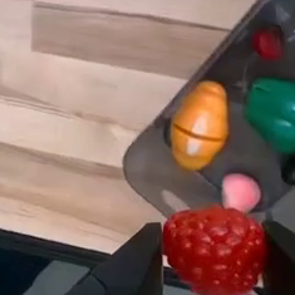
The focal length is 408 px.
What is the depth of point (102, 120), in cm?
35.1
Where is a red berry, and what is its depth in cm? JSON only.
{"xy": [213, 251], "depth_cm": 9.6}
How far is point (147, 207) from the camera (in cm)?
37.9
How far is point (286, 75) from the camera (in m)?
0.32
